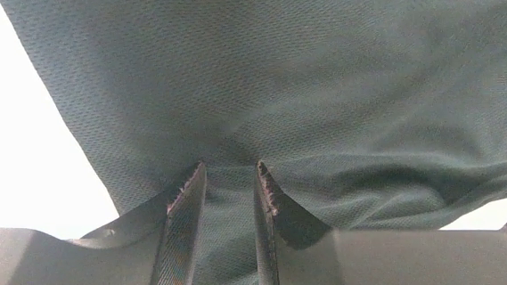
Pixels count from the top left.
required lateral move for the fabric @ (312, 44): right
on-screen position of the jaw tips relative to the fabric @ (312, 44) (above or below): below
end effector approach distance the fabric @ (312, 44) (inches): 0.7
